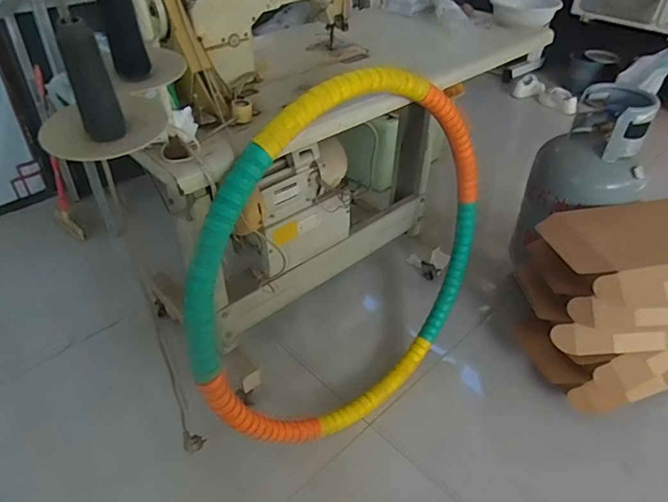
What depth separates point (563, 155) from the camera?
143.0 cm

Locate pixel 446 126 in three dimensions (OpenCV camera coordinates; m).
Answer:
(0.265, -0.292, 1.141)

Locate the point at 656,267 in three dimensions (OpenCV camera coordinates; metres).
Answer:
(0.755, 0.038, 1.132)

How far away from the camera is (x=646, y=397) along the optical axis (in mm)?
1314

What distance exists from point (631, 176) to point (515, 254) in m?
0.423

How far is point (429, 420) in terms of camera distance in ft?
7.860

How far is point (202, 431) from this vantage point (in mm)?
1305

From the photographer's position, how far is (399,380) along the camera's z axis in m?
1.369

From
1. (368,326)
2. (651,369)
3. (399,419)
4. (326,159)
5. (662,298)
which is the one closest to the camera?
(326,159)

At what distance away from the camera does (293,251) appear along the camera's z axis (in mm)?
1110

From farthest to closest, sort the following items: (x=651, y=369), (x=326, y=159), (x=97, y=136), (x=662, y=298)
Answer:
(x=651, y=369) > (x=662, y=298) > (x=326, y=159) > (x=97, y=136)

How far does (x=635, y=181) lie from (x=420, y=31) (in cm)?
72.6

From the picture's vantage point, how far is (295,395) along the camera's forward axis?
141.5 centimetres

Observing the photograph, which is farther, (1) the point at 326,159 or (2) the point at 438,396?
(2) the point at 438,396

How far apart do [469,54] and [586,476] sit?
1.197m

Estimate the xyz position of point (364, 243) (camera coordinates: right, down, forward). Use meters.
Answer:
(0.096, -0.023, 1.528)

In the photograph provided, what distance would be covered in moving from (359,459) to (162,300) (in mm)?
784

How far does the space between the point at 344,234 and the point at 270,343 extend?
0.489 meters

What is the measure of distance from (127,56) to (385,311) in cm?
124.3

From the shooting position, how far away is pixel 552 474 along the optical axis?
4.099ft

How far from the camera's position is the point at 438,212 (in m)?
2.282

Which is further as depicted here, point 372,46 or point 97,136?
point 372,46
